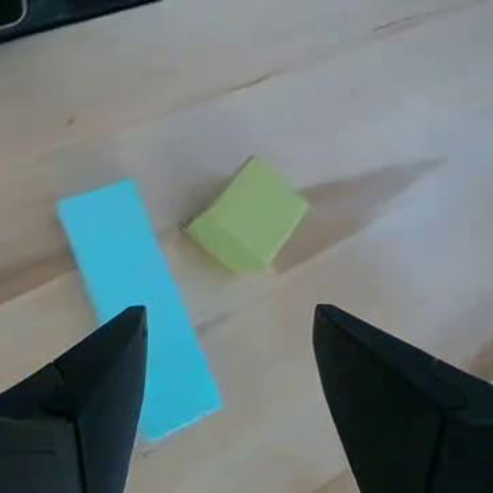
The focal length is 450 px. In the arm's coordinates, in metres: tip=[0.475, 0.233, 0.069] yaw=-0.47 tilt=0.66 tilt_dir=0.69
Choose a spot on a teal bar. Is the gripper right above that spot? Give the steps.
Teal bar: pixel (154, 292)
Going straight down, the gripper lands at: (181, 333)
Offset right in the image ≈ -0.010 m
Offset up in the image ≈ 0.014 m
Image right, in the arm's axes = (cos(yaw), sin(yaw)) = (cos(-0.47), sin(-0.47)) = (0.892, -0.453)
Image up, in the arm's axes = (-sin(yaw), cos(yaw)) = (0.453, 0.892)
Move = offset right * image right + offset up * image up = -0.010 * (0.892, -0.453) + 0.014 * (0.453, 0.892) = (-0.003, 0.017) m
Target = tip + move = (0.475, 0.233) + (-0.003, 0.017) = (0.472, 0.250) m
Length of the move = sqrt((-0.003)^2 + 0.017^2) = 0.017 m
Lined up (within 0.02 m)? 0.017 < 0.02, so yes
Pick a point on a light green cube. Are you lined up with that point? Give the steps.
Light green cube: pixel (247, 217)
Going straight down, the gripper lands at: (181, 333)
Offset right in the image ≈ 0.020 m
Offset up in the image ≈ 0.040 m
Image right, in the arm's axes = (cos(yaw), sin(yaw)) = (cos(-0.47), sin(-0.47)) = (0.892, -0.453)
Image up, in the arm's axes = (-sin(yaw), cos(yaw)) = (0.453, 0.892)
Move = offset right * image right + offset up * image up = 0.020 * (0.892, -0.453) + 0.040 * (0.453, 0.892) = (0.036, 0.027) m
Target = tip + move = (0.475, 0.233) + (0.036, 0.027) = (0.511, 0.260) m
Length of the move = sqrt(0.036^2 + 0.027^2) = 0.045 m
Lined up (within 0.02 m)? 0.045 >= 0.02, so no
